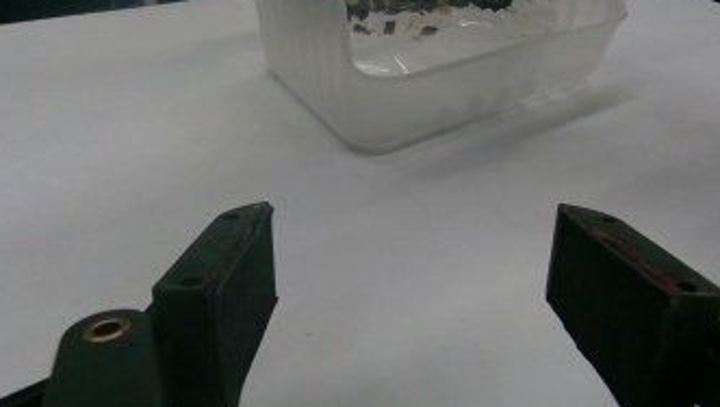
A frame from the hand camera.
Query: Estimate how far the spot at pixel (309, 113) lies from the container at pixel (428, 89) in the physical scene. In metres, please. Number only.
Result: 0.082
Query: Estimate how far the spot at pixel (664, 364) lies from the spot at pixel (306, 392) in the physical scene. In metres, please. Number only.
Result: 0.125
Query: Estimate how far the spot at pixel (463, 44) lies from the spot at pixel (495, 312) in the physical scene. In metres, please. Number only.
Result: 0.222
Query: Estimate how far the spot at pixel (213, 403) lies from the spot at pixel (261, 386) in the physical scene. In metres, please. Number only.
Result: 0.103
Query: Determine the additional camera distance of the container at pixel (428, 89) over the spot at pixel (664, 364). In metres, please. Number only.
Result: 0.177
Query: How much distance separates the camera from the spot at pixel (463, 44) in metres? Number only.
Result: 0.345
